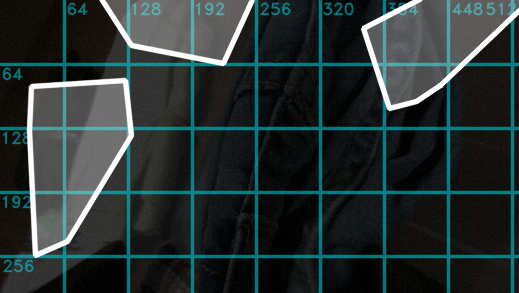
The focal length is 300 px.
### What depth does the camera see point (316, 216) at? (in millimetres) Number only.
83

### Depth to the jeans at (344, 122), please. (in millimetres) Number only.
89

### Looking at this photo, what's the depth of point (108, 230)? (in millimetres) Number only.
322

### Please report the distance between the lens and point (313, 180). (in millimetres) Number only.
88

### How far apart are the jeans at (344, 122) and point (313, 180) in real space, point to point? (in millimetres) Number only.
20

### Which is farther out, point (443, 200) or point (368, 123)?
point (443, 200)

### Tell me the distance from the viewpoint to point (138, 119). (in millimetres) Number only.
346

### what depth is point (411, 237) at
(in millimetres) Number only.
219

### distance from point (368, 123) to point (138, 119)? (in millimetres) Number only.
315

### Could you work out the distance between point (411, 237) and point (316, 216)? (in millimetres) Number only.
173

